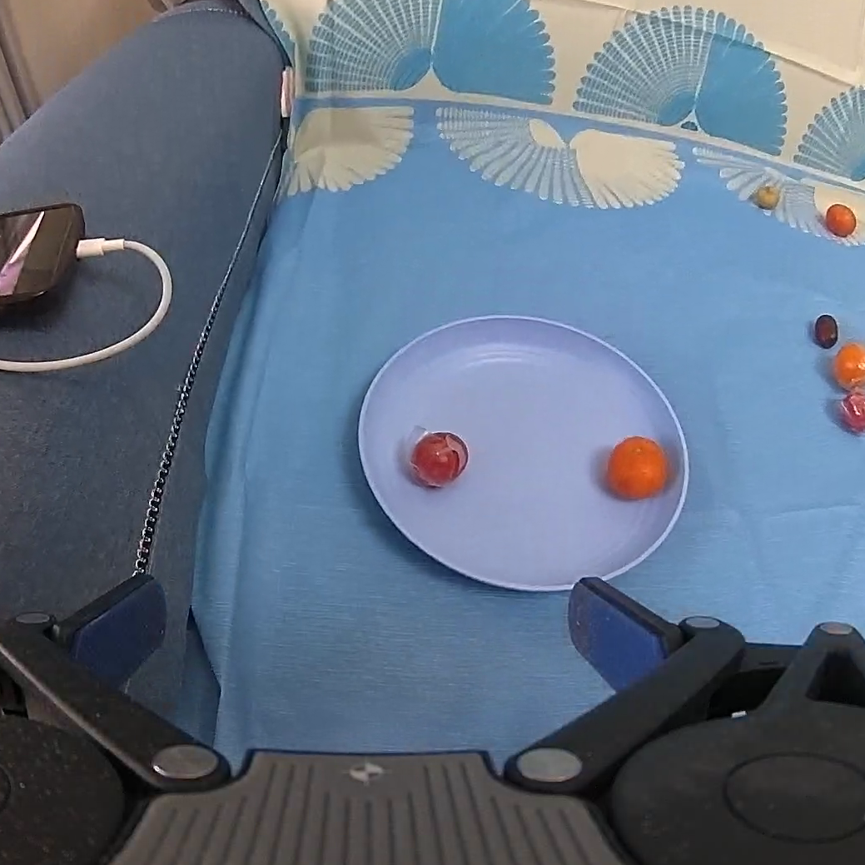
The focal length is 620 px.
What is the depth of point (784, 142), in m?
0.573
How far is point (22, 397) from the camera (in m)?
0.232
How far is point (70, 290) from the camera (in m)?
0.264
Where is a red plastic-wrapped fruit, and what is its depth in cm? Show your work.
Position in the image: (437, 456)
Edges: (410, 459), (467, 459)
Span in pixels = 467 - 410 = 57 px
Actual span ≈ 3.2 cm
Distance = focal length * actual span / span in pixels = 620 * 3.2 / 57 = 34.8 cm
